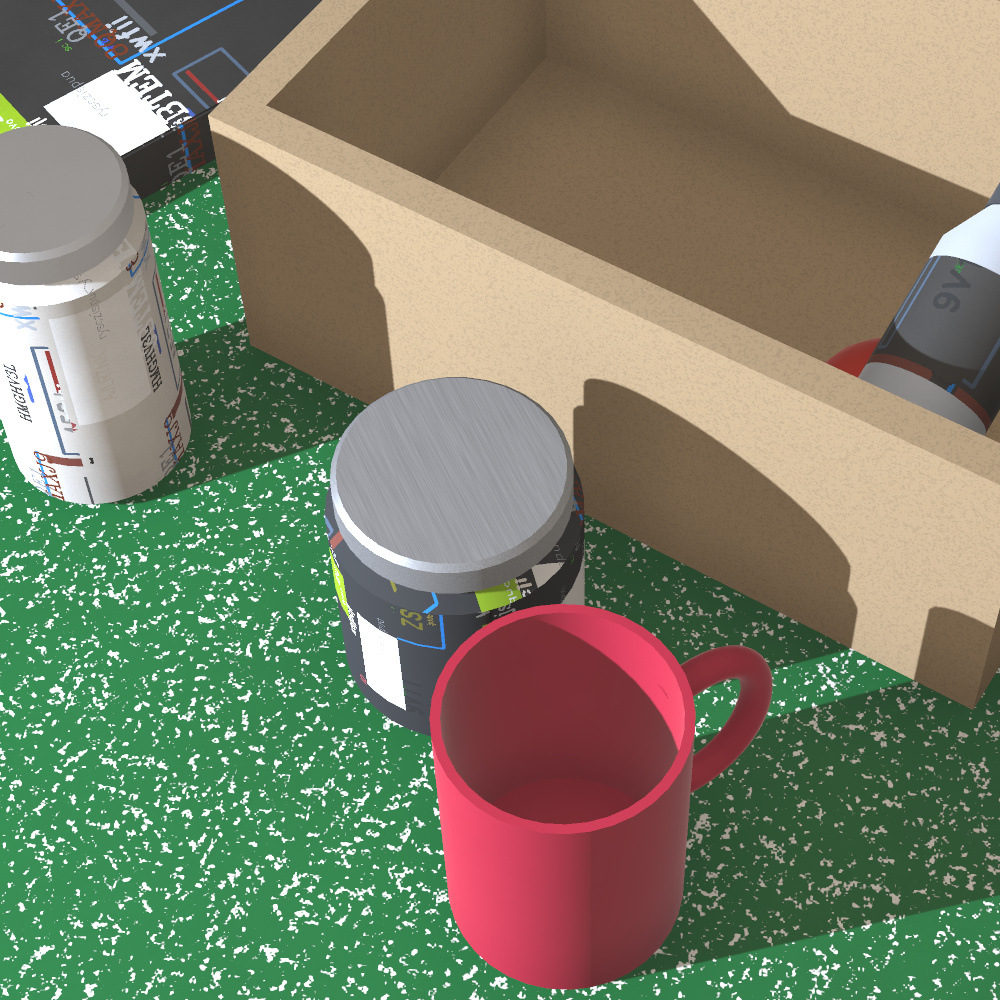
i need the depth for the jar near (83, 323)
Reply in plain English. Answer: It's 748 mm away.
Tell me the distance between the camera and the spot at pixel (933, 186). Reply in plain English. Answer: It's 879 mm away.
Can you estimate how far the jar near (83, 323) is from the mug near (573, 757)? Reply in plain English. Answer: It's about 211 mm.
How far is the mug near (573, 757) from me, looking through this camera? Reply in plain English. Answer: I'd estimate 744 mm.
Tell me the distance from the viewpoint to the spot at pixel (827, 841). Reply in plain English. Answer: 743 mm from the camera.
How far away does the spot at pixel (773, 671) sit from the point where this was shot? Reply in plain English. Answer: Roughly 781 mm.
Compare the depth of the spot at pixel (380, 661) and the spot at pixel (175, 327). Which is farther? Reply in plain English. Answer: It would be the spot at pixel (175, 327).
From this vantage point, how far off is the spot at pixel (526, 688)? Reply in plain English. Answer: Estimated at 707 mm.
